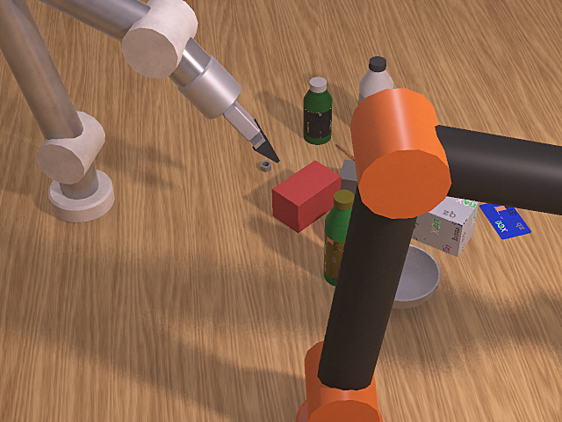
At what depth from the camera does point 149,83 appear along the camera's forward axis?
1.857m

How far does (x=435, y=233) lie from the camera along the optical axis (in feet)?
4.903

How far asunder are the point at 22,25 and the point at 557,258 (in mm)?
891

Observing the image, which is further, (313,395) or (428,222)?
(428,222)

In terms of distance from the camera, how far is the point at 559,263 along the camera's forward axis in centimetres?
148.6

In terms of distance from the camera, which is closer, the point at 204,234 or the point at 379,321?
the point at 379,321

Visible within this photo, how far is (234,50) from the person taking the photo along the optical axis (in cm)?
193.9

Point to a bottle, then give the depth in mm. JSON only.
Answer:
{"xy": [317, 112], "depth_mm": 1661}

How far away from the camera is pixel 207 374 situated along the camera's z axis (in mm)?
1338

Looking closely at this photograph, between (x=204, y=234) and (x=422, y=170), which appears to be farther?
(x=204, y=234)

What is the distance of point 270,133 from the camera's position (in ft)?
5.702

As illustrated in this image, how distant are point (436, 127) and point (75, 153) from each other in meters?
0.732

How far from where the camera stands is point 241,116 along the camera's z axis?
1.355 metres

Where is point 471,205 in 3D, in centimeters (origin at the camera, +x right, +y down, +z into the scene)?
(30.0, -0.9, 148.4)

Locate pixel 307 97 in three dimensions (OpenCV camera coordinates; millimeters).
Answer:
(47, -200, 1659)

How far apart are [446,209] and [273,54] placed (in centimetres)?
61.3

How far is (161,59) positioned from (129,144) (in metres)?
0.452

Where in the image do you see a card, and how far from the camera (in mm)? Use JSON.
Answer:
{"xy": [505, 221], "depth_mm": 1557}

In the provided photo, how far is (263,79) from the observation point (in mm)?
1862
